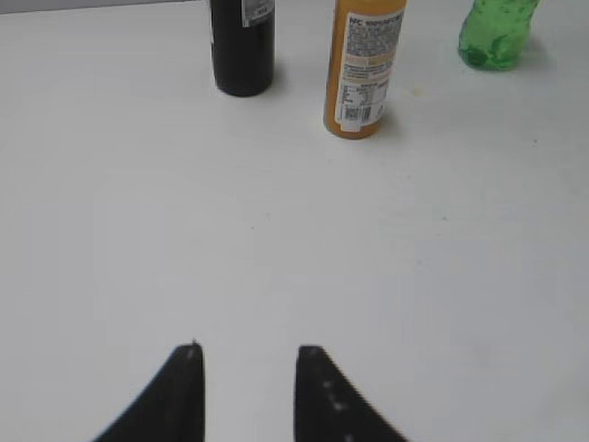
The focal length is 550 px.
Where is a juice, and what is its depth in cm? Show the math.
Location: (366, 59)
Opposite edges: (330, 59), (392, 66)
Apparent span = sqrt((392 - 330)^2 + (66 - 59)^2) = 62 px
Physical span ≈ 4.8 cm
Distance from the camera = focal length * physical span / apparent span = 550 * 4.8 / 62 = 42.6 cm
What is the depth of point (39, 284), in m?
0.40
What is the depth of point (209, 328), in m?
0.37
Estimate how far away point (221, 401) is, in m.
0.34
